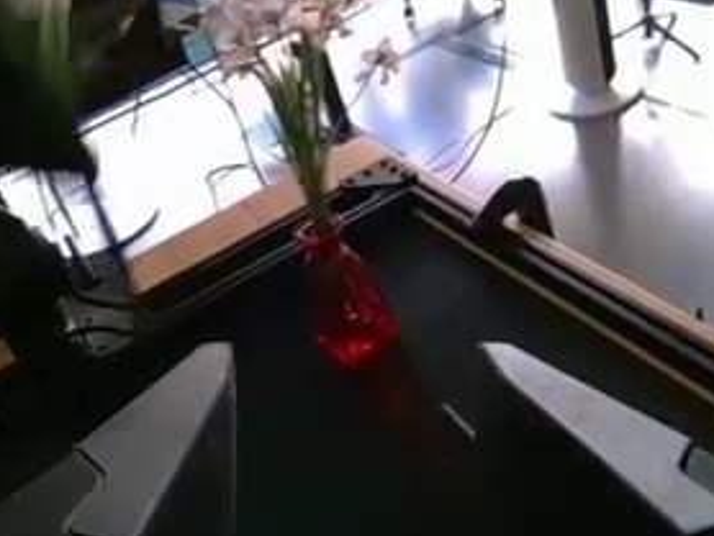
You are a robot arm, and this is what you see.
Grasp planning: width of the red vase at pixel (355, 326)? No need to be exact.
My estimate is 2 in.
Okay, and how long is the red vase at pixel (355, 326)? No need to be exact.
Around 5 in long.
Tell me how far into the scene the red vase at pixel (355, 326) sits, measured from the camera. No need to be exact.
Roughly 25 in from the viewpoint.
